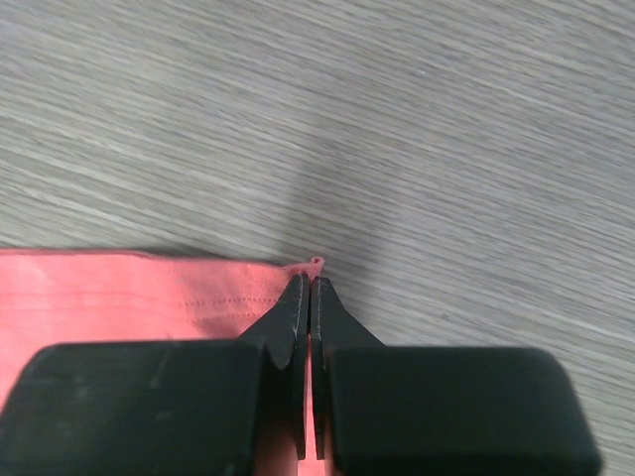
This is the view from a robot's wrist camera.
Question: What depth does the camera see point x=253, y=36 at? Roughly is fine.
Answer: Depth: 6 in.

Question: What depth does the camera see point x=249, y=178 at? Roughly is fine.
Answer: Depth: 6 in.

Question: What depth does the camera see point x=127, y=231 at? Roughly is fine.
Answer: Depth: 6 in.

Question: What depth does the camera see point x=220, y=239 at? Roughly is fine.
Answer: Depth: 6 in.

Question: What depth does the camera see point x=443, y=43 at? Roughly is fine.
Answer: Depth: 6 in.

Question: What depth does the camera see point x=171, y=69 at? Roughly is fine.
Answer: Depth: 6 in.

